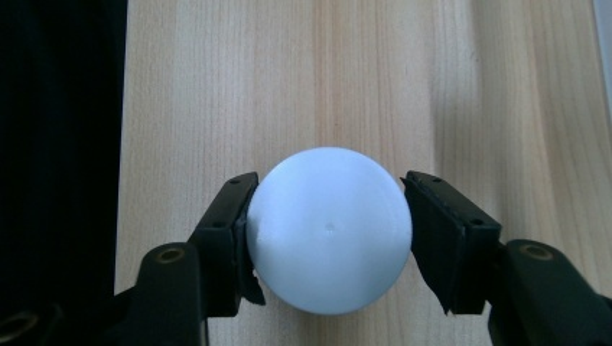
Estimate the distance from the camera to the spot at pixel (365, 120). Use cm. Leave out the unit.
13.3
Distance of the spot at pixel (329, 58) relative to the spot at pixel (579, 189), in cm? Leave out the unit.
11.8
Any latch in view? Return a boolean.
False
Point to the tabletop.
(361, 87)
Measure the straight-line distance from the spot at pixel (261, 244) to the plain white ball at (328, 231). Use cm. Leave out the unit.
1.6
